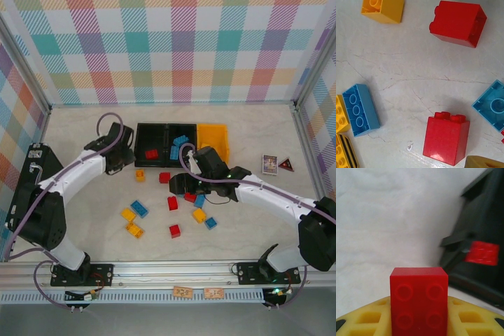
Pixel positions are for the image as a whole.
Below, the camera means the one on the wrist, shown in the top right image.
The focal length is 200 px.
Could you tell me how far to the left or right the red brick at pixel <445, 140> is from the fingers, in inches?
right 1.7
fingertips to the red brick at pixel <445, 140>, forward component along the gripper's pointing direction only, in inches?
2.9
